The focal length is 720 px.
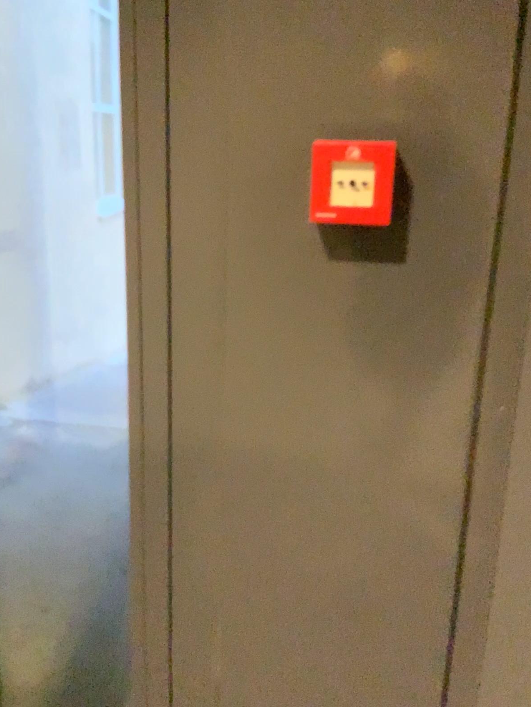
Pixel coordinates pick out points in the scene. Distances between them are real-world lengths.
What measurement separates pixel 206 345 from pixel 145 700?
567 millimetres

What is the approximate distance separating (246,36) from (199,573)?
0.69m

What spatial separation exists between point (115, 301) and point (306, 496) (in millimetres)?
2580

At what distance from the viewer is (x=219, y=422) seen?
3.06 ft

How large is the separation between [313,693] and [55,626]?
5.00 feet

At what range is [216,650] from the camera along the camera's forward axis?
3.40 ft

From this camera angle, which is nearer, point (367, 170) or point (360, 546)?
point (367, 170)

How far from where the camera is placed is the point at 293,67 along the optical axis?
0.79m

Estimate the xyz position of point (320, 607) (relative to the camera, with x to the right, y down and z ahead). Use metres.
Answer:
(0.07, 0.34, 0.98)

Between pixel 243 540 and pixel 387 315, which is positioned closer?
pixel 387 315

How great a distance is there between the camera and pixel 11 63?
3.16 metres

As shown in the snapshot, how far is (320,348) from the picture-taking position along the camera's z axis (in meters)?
0.88

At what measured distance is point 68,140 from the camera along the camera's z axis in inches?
126

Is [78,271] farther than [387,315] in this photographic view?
Yes

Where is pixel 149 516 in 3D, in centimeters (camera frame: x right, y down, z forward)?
(-16, 22, 100)

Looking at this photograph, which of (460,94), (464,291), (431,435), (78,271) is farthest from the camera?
(78,271)

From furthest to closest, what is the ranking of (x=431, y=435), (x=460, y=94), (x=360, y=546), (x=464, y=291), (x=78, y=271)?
(x=78, y=271)
(x=360, y=546)
(x=431, y=435)
(x=464, y=291)
(x=460, y=94)

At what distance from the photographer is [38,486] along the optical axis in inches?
125

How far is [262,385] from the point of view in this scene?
91cm

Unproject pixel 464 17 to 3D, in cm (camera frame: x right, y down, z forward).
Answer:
(21, -35, 74)

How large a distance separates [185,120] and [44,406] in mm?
3094

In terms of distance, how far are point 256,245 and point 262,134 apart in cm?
13

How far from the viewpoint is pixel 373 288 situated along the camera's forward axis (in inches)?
33.3
